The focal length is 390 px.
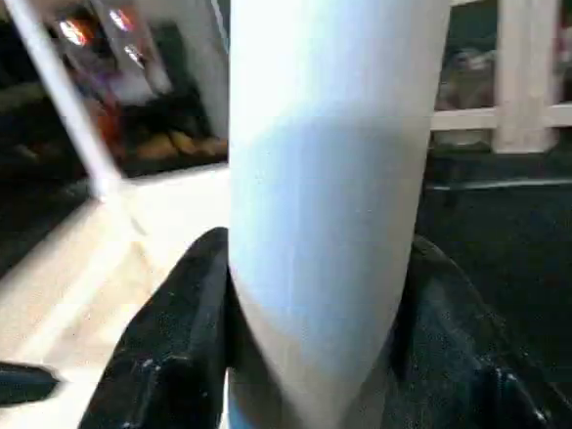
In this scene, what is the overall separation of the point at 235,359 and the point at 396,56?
0.228 ft

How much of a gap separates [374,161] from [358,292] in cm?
2.6

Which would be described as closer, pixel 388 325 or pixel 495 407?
pixel 495 407

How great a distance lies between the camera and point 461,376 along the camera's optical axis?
6.6cm

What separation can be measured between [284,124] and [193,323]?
0.038 metres

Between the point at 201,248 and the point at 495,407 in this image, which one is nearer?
the point at 495,407

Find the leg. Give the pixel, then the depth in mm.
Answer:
[336,170], 67 mm

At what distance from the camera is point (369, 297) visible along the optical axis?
0.250ft

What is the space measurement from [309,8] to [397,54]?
0.63 inches

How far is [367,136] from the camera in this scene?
66 millimetres

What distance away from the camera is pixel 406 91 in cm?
6.6

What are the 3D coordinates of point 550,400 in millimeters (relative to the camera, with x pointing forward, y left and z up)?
(57, -38, -27)

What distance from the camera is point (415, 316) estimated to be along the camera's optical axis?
8.2 cm

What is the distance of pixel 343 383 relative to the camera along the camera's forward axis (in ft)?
0.266

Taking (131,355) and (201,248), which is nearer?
(131,355)

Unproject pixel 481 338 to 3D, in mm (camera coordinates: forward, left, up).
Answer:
(65, -33, -21)

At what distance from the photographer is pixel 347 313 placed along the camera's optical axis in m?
0.076

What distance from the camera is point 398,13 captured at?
6.1cm
